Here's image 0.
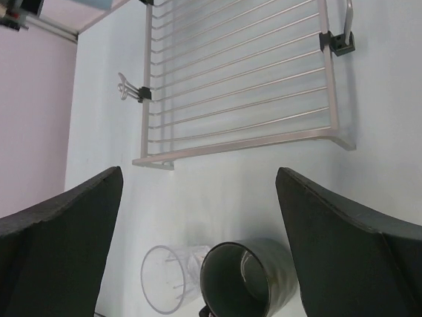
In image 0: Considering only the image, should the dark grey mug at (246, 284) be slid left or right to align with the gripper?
left

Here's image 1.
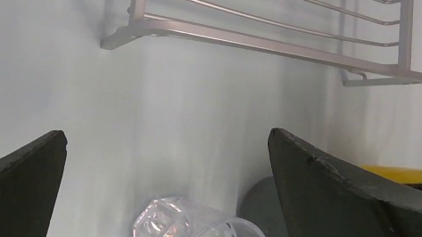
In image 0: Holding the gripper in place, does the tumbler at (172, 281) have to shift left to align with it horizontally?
No.

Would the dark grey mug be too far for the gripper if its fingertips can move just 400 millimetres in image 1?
No.

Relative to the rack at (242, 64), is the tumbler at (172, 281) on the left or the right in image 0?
left

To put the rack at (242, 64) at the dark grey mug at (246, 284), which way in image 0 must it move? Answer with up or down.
down

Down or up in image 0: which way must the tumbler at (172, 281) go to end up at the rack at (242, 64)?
up

